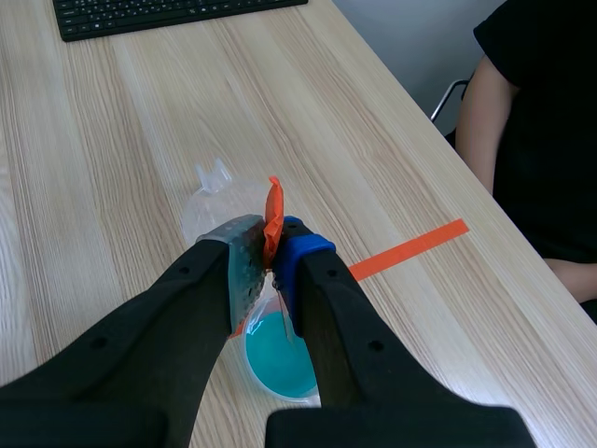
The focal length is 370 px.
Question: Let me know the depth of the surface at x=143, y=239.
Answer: Around 0.427 m.

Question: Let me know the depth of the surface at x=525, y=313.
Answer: Around 0.432 m.

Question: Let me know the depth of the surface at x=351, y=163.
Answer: Around 0.509 m.

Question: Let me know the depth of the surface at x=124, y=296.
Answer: Around 0.393 m.

